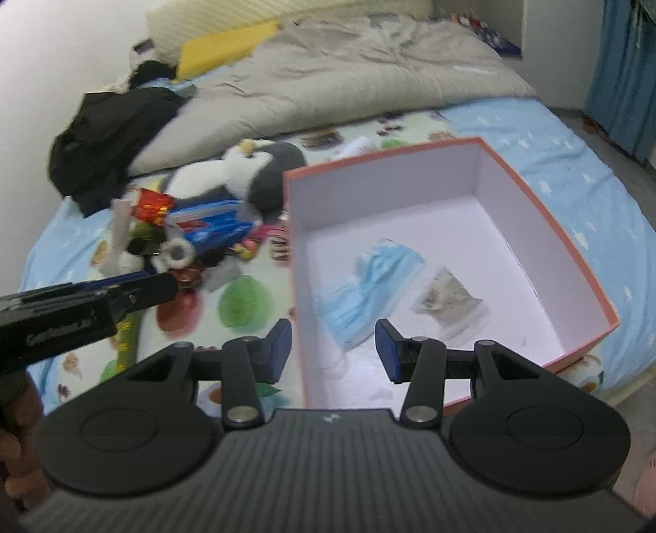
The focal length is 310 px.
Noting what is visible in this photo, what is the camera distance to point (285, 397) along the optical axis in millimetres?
337

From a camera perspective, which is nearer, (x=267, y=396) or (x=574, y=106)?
(x=267, y=396)

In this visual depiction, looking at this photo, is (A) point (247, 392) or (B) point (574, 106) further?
(B) point (574, 106)

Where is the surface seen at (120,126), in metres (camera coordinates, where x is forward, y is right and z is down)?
(0.687, -0.635, -0.380)

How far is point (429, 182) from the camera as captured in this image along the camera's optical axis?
18.27 inches

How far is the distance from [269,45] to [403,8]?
104.5cm

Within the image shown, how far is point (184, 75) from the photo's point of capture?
1393 mm

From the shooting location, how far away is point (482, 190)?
1.477 ft

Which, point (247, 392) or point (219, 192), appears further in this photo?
point (219, 192)

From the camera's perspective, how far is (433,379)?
0.229 feet

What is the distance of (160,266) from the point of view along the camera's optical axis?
1.457 ft

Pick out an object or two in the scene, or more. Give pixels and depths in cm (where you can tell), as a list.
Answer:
- red foil packet [151,205]: 45.2 cm
- orange box [533,249]: 34.2 cm
- grey-and-white penguin plush [246,172]: 47.4 cm
- clear packet [447,299]
- small panda plush [139,246]: 42.8 cm

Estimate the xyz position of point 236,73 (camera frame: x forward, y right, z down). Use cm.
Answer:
(96.1, -36.5, -68.2)

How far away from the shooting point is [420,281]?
405 mm

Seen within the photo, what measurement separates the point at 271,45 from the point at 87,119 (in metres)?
0.757

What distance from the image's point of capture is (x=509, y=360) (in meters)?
0.074

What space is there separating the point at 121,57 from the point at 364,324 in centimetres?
245.0

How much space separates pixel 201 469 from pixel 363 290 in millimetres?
364
